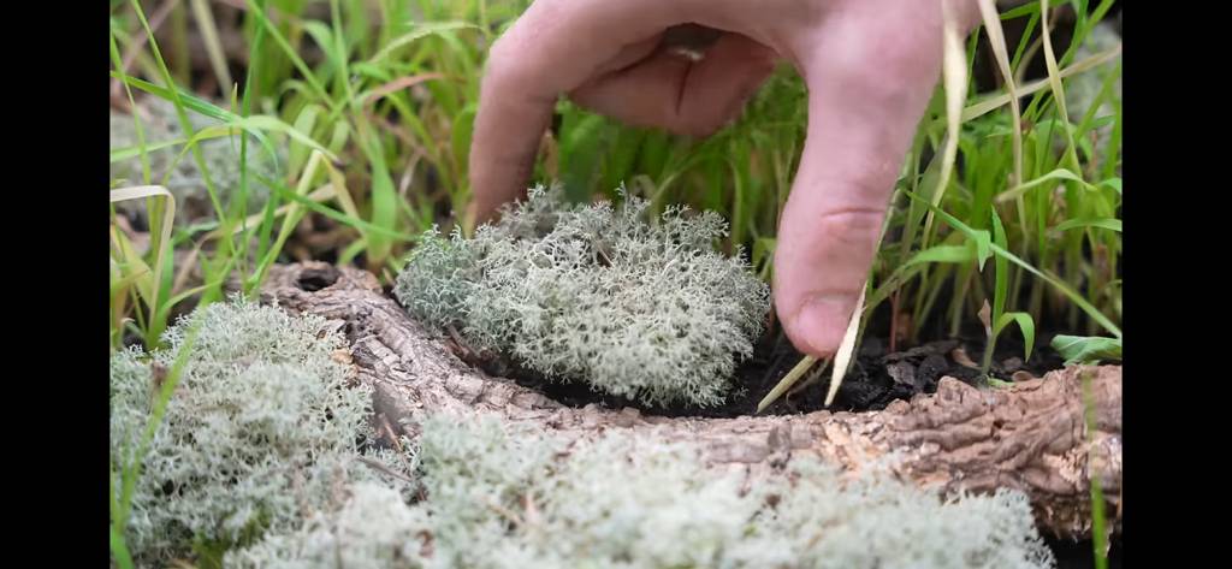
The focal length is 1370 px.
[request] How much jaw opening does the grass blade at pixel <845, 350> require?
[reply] 0.3cm
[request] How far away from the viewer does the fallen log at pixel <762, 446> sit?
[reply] 29.2cm
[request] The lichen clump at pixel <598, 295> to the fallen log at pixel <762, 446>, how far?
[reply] 5.4cm
